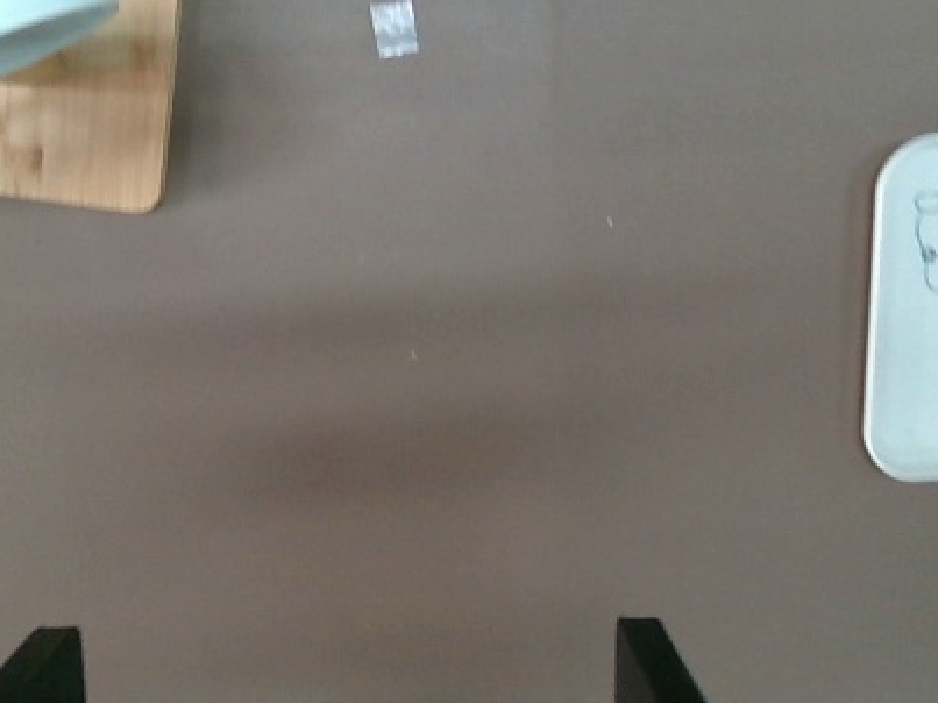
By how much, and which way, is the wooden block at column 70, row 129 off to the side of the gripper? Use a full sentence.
The off-center distance of the wooden block at column 70, row 129 from the gripper centerline is 191 millimeters to the left.
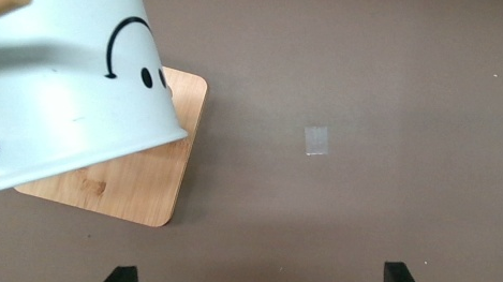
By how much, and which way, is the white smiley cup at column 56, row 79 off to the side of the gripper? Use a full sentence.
The off-center distance of the white smiley cup at column 56, row 79 from the gripper centerline is 77 millimeters to the left.
